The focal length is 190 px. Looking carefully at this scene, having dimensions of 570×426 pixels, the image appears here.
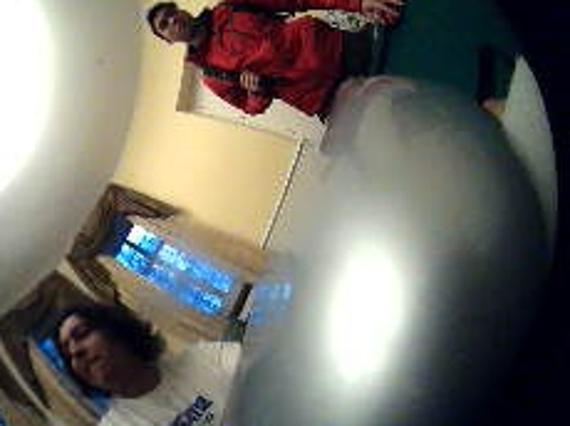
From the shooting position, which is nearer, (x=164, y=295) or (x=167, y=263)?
(x=164, y=295)

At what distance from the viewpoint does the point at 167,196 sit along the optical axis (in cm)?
235.5

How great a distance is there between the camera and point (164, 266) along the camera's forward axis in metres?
2.609

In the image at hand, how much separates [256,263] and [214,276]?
0.903m

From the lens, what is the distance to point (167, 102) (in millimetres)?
2134

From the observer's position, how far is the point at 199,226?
2344mm

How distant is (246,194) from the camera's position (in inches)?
97.06

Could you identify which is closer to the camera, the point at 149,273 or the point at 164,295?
the point at 164,295

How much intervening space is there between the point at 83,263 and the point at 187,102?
282.9cm

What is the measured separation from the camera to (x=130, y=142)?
2206mm

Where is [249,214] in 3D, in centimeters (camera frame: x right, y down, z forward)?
(-46.1, 1.8, 248.9)

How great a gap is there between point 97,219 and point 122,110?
177.9 centimetres

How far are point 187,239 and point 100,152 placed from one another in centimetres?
200.9

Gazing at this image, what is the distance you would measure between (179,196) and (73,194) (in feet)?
5.813

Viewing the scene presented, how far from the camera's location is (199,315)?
74.12 inches

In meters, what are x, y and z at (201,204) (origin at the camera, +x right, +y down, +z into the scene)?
(-1.105, -0.111, 2.417)

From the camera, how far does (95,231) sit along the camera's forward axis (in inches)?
73.49

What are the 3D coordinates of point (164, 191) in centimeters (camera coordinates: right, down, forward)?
(-168.3, -28.9, 234.7)

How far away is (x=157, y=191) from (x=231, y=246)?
1.379m

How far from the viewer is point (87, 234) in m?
1.819
